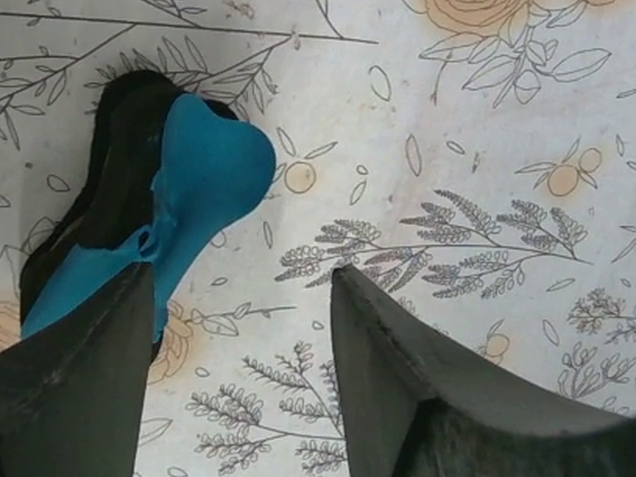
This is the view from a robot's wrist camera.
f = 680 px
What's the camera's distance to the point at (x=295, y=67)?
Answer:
175 millimetres, roughly.
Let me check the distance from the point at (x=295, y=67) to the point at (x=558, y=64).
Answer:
approx 83 millimetres
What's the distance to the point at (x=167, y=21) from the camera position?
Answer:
The point at (x=167, y=21) sits about 158 millimetres away.
